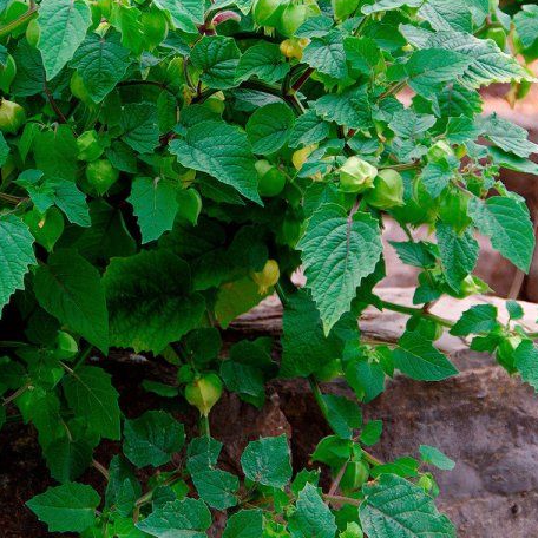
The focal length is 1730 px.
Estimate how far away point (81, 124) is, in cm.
123.1
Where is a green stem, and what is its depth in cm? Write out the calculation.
Pixel: (409, 310)
Edges: (372, 300), (453, 323)
Span in pixels = √((453 − 372)² + (323 − 300)²) = 84 px
Actual span ≈ 6.6 cm
Depth = focal length × actual span / span in pixels = 1730 × 6.6 / 84 = 135.9 cm
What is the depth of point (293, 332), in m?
1.285
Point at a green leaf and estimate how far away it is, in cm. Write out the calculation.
Pixel: (339, 258)
Edges: (326, 333), (347, 211)
Span in pixels = √((347 − 326)² + (333 − 211)²) = 124 px
Actual span ≈ 8.1 cm
Depth = focal length × actual span / span in pixels = 1730 × 8.1 / 124 = 113.0 cm
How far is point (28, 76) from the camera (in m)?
1.223
